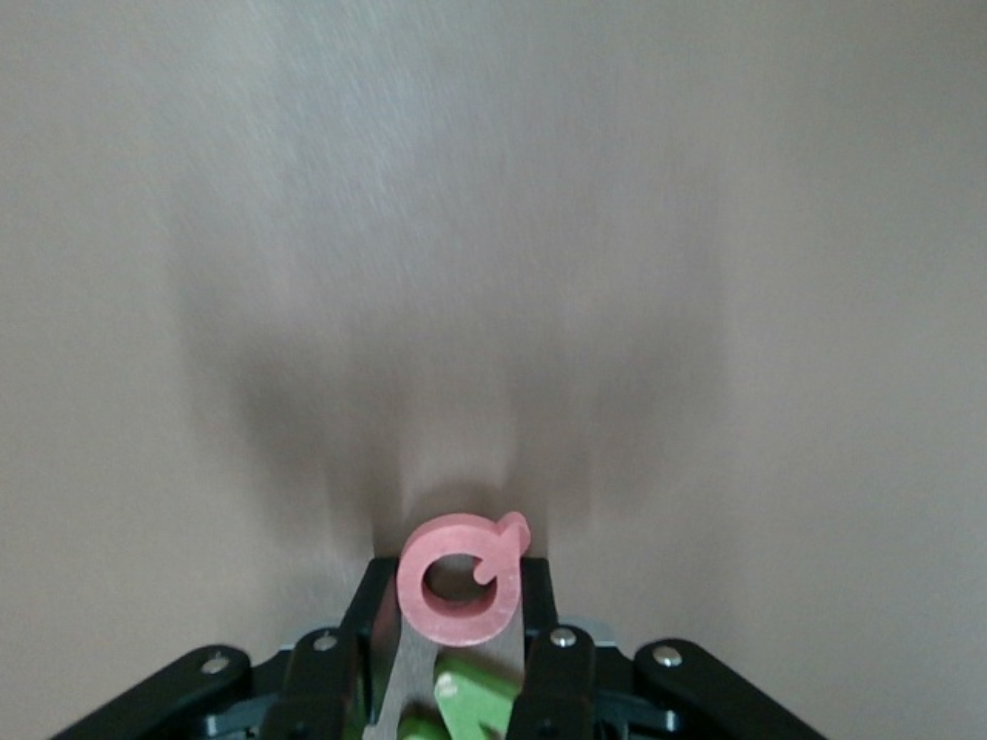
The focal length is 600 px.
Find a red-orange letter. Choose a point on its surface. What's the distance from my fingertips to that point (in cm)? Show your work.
Where the fingertips would meet: pixel (457, 589), depth ~ 16.4 cm
Red-orange letter: pixel (461, 603), depth ~ 15.4 cm
Forward = object depth - fingertip depth = 15.4 - 16.4 = -1.0 cm
Right of the fingertips ~ 0.2 cm
Down from the fingertips ~ 0.0 cm
Straight-line distance = sqrt(forward**2 + right**2 + down**2) = sqrt((-1.0)**2 + 0.2**2 + 0.0**2) = 1.0 cm
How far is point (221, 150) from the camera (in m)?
0.146
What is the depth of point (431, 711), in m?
0.167
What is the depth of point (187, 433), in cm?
15.4
